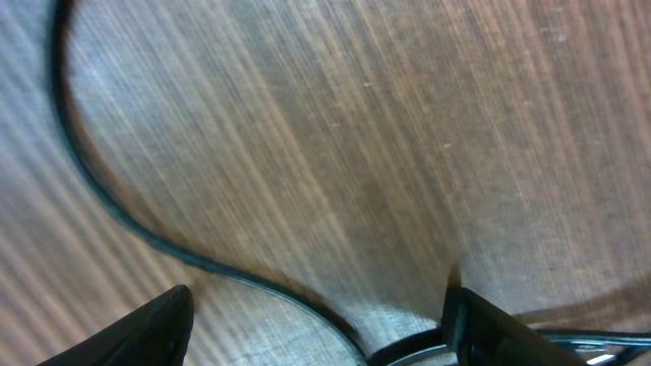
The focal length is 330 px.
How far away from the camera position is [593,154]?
8.6cm

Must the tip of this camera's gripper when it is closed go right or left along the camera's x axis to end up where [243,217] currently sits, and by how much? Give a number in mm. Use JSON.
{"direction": "left", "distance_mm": 22}

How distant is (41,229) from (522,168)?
5.32 inches

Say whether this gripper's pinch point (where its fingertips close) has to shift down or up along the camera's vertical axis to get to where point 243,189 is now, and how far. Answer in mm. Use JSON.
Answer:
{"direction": "up", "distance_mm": 33}

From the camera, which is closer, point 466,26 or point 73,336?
point 466,26

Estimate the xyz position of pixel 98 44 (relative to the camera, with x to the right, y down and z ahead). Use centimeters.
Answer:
(-5.6, -3.5, 8.2)

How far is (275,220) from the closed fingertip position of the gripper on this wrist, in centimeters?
2.8

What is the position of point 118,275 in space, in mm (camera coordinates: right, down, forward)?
(-60, 27, 96)

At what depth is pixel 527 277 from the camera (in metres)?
0.09

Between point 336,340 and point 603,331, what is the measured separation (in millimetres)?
80

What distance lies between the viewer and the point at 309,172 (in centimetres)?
8.8

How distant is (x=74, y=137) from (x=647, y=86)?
0.15 m

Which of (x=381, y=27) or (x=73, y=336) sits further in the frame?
(x=73, y=336)

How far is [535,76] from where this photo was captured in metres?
0.08

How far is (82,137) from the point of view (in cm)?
8.8

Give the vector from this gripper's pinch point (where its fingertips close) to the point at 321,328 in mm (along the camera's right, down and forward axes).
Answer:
(0, 9, 4)

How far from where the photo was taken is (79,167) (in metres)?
0.09

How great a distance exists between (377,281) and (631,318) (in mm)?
76

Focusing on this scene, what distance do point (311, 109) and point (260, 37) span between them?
21 mm

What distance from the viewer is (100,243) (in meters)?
0.09

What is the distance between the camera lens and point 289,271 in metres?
0.10

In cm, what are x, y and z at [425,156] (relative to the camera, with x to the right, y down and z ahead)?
(2.7, -0.7, 8.7)

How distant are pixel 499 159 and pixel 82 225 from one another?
0.12m

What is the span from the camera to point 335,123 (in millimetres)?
85
